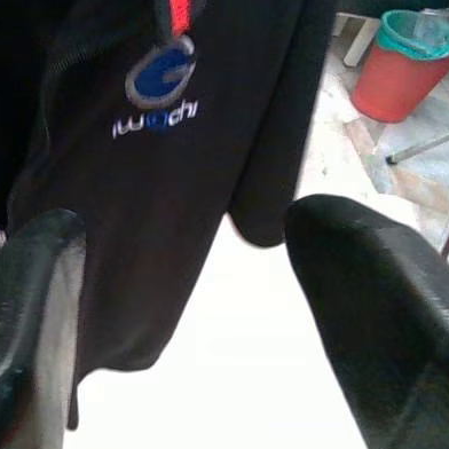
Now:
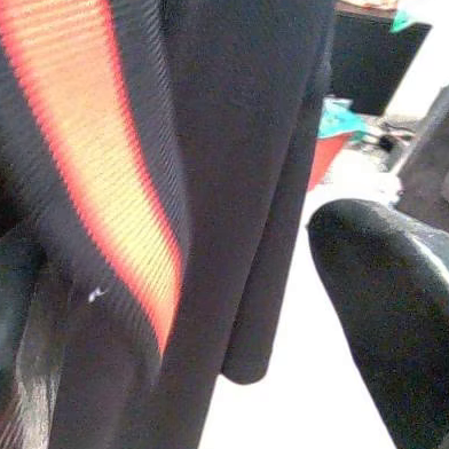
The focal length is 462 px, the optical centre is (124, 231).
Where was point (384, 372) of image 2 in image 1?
on the gripper
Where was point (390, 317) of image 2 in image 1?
on the gripper
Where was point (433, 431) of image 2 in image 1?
on the gripper
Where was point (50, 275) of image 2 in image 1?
on the gripper
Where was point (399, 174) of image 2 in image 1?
out of view
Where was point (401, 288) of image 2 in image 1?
on the gripper
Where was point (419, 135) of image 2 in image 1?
out of view
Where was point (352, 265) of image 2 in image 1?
on the gripper
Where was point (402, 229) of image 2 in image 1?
on the gripper
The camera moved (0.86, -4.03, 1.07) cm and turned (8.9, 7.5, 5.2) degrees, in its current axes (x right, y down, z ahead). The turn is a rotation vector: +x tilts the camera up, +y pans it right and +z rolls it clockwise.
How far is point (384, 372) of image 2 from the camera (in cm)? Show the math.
Match in image 1: it moves with the camera, so can't triangulate
Depth by eye: about 7.4 cm
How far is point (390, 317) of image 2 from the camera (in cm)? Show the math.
Match in image 1: it moves with the camera, so can't triangulate
Depth by eye: about 7.3 cm
